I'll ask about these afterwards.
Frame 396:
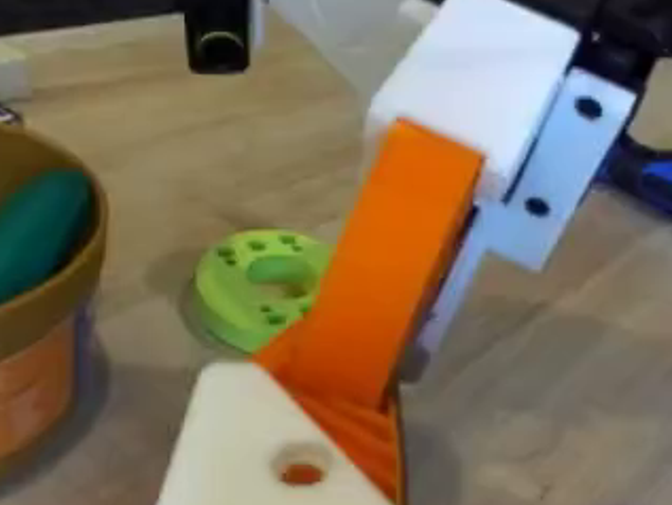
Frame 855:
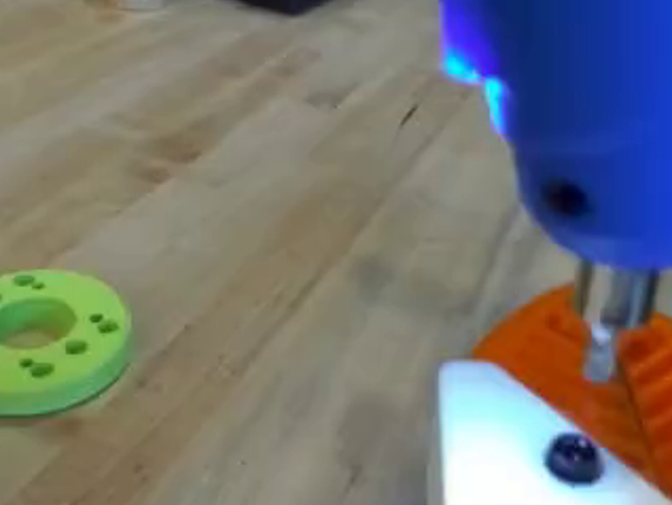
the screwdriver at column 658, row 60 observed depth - 7.5 centimetres
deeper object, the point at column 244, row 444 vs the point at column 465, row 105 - the point at column 465, row 105
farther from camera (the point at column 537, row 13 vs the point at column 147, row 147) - the point at column 147, row 147
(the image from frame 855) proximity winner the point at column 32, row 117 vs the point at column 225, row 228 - the point at column 225, row 228
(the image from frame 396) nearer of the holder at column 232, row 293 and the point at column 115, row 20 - the holder at column 232, row 293
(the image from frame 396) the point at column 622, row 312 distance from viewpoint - 49.0 centimetres
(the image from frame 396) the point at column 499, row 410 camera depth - 40.1 centimetres
